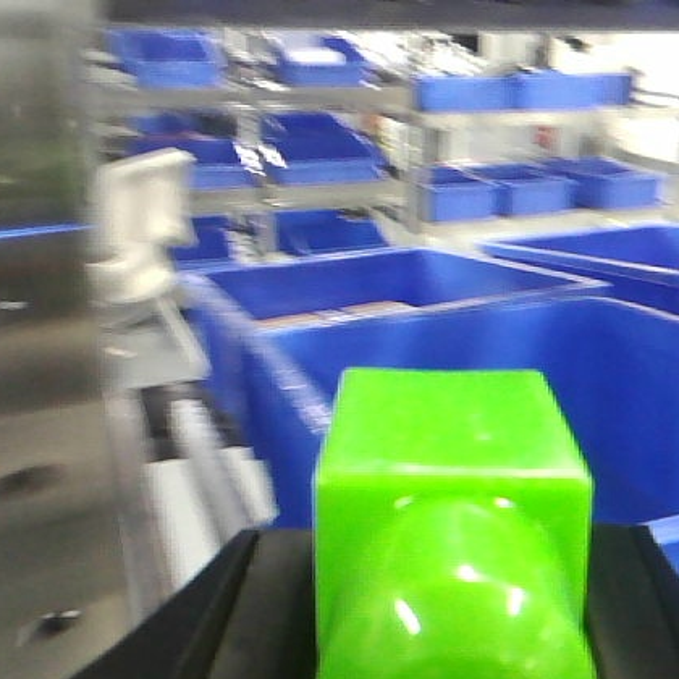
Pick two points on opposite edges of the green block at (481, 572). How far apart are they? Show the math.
Physical span ~ 3.0 cm
Endpoints: (317, 572), (586, 572)
Span in pixels = 586 - 317 = 269 px
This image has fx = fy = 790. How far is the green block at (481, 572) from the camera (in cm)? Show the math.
Distance = focal length * physical span / span in pixels = 790 * 3.0 / 269 = 8.8 cm
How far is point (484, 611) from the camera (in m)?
0.08
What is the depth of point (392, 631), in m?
0.08
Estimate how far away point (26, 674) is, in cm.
23.3
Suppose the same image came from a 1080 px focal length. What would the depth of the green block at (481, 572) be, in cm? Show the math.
Distance = focal length * physical span / span in pixels = 1080 * 3.0 / 269 = 12.0 cm
